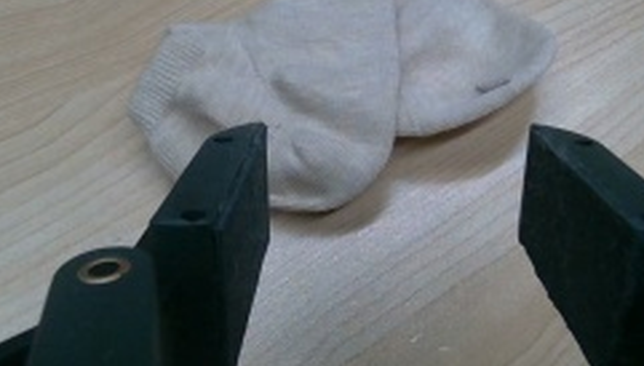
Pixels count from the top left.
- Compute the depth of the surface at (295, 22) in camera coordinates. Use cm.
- 18 centimeters
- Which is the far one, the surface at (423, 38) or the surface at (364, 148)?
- the surface at (423, 38)
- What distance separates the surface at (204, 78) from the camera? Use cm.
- 17 centimeters
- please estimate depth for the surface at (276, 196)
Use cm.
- 16 centimeters
